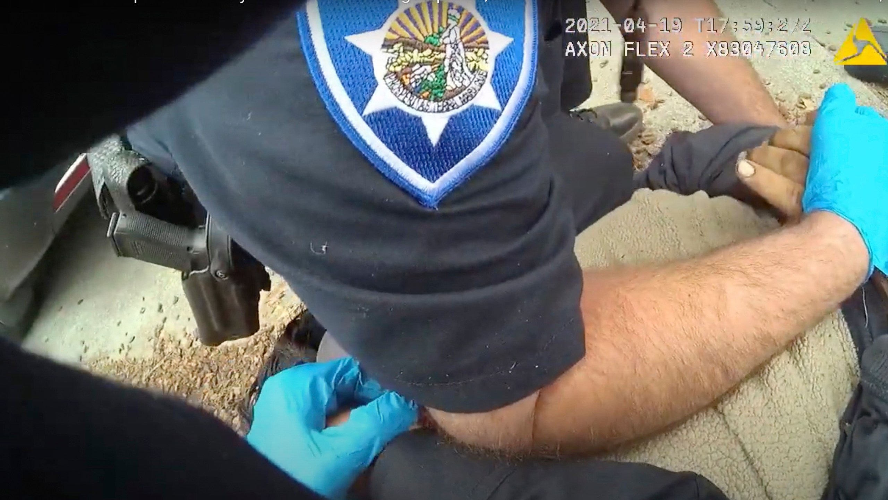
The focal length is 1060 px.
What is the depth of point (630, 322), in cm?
69.9
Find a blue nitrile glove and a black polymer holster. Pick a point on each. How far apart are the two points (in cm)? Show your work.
Blue nitrile glove: at (307, 415), depth: about 77.9 cm
Black polymer holster: at (178, 241), depth: about 80.2 cm
Difference in the image plane: about 16.3 cm
Depth difference = 80.2 - 77.9 = 2.3 cm
Straight-line distance = sqrt(difference in the image plane^2 + depth difference^2) = sqrt(16.3^2 + 2.3^2) = 16.5 cm
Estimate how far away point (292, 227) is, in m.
0.59
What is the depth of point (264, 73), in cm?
56.9
